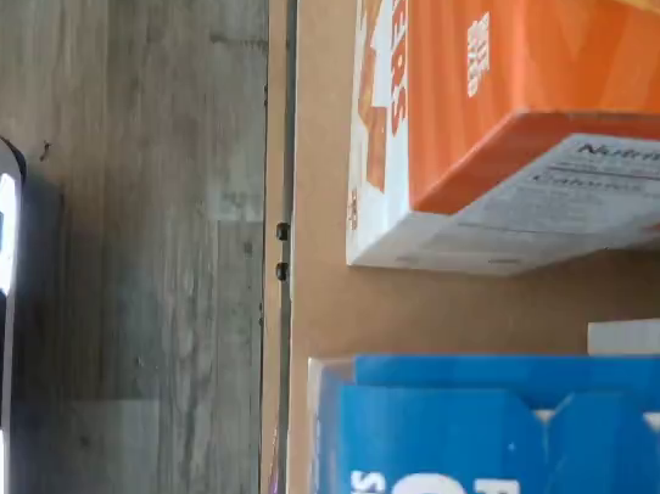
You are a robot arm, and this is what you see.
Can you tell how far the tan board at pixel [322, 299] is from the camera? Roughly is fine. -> around 31 cm
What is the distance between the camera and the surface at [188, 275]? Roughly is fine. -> around 102 cm
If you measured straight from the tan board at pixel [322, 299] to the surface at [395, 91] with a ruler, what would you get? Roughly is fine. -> around 12 cm
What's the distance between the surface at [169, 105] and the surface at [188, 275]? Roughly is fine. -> around 25 cm
